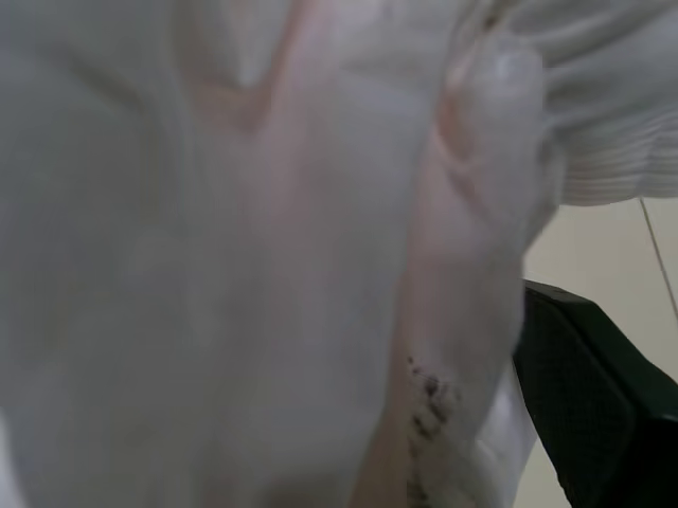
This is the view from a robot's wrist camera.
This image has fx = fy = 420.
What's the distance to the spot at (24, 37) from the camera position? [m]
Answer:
0.114
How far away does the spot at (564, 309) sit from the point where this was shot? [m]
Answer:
0.072
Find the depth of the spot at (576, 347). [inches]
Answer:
2.6
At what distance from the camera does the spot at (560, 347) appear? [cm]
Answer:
7.0
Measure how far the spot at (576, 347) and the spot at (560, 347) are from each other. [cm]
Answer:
0.3
